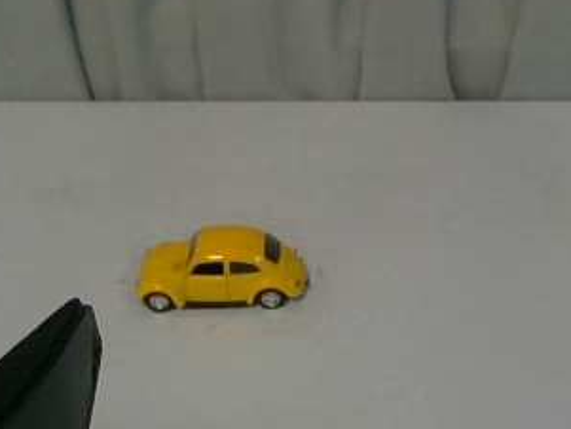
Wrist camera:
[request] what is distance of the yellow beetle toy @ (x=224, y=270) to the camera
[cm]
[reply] 43.7 centimeters
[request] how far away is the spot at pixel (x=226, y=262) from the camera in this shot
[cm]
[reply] 43.3 centimeters
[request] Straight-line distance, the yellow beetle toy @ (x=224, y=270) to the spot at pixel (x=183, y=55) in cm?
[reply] 27.8 centimeters
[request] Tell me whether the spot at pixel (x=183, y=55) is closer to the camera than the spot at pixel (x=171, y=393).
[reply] Nope
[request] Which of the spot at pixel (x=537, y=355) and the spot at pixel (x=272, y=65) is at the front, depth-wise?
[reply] The spot at pixel (x=537, y=355)
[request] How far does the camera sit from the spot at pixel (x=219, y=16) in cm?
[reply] 60.6 centimeters
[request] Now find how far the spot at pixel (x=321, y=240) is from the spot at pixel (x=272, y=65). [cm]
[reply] 18.0 centimeters
